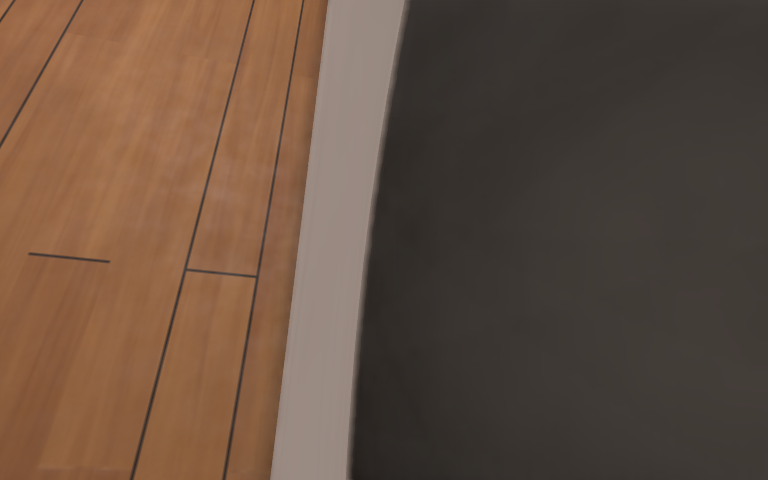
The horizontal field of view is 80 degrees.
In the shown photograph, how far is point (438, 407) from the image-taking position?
240 millimetres

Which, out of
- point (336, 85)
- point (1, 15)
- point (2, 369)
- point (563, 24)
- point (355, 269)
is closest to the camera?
point (355, 269)

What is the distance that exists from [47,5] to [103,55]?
209 millimetres

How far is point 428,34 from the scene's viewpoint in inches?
14.47

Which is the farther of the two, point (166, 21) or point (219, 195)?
point (166, 21)

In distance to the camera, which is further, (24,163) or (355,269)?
(24,163)

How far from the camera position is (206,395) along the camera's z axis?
75.4cm

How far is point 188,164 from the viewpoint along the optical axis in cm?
96.1

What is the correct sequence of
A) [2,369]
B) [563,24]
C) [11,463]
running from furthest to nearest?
[2,369] > [11,463] > [563,24]

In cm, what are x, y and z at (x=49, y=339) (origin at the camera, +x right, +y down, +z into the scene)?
(-54.5, 16.2, 74.3)

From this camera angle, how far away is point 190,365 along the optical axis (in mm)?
771

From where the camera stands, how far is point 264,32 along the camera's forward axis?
1209mm

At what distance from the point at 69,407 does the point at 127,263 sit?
0.824 ft

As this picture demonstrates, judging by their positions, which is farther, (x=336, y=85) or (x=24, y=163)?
(x=24, y=163)

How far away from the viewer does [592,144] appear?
0.14 metres

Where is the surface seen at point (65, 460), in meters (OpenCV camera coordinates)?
(-0.468, 0.324, 0.670)

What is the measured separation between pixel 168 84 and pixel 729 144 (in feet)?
3.83

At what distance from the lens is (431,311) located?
10.71 inches

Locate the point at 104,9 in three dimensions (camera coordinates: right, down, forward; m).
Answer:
(-0.688, -0.567, 1.123)

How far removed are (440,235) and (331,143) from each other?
21.5 cm

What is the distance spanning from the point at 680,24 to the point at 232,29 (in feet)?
4.18

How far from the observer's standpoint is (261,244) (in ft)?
2.98

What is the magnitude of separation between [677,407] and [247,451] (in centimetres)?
75.3
